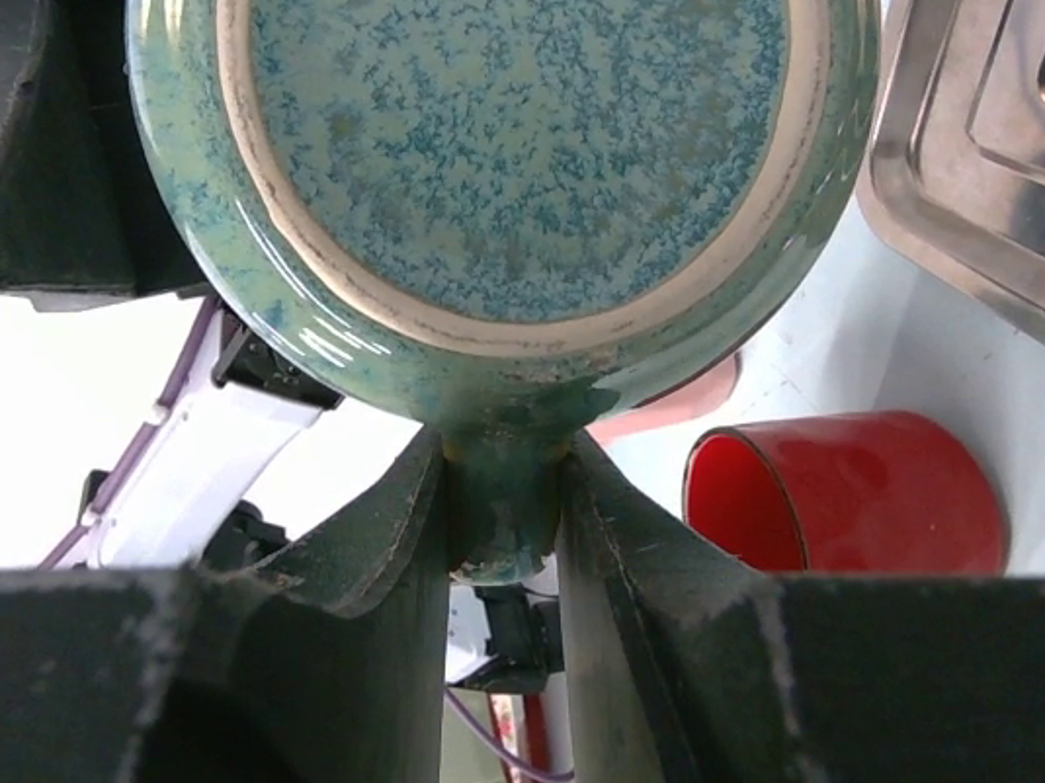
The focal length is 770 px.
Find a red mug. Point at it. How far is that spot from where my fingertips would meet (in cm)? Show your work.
Where the fingertips would meet: at (501, 416), depth ≈ 14.9 cm
Red mug: at (848, 493), depth ≈ 25.5 cm
Forward = object depth - fingertip depth = 25.5 - 14.9 = 10.6 cm
Right of the fingertips ≈ 11.6 cm
Down from the fingertips ≈ 3.8 cm
Total distance = √(forward² + right² + down²) = √(10.6² + 11.6² + 3.8²) = 16.2 cm
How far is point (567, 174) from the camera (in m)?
0.09
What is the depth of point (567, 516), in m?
0.09
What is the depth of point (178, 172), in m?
0.09
